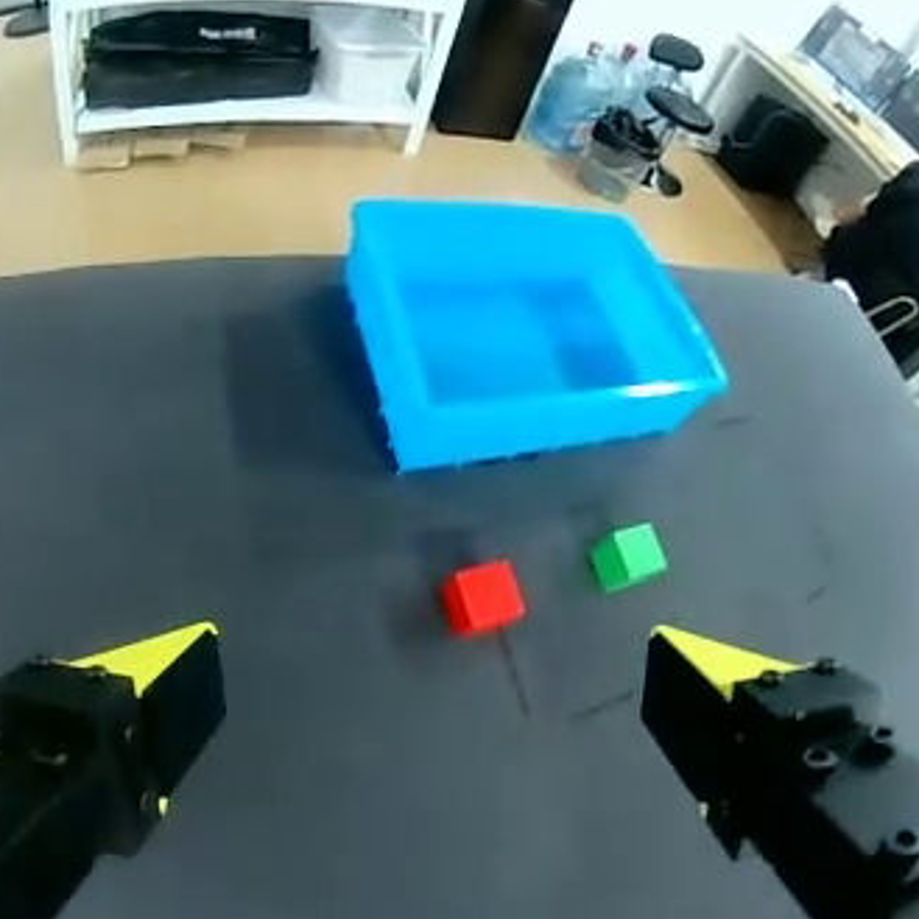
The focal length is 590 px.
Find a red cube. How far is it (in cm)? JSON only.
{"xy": [481, 596], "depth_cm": 28.4}
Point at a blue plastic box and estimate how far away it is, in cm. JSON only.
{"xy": [526, 331], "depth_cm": 42.9}
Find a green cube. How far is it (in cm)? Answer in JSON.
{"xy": [632, 554], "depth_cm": 31.9}
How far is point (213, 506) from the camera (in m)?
0.297
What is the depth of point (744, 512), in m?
0.397
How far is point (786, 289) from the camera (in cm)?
61.1
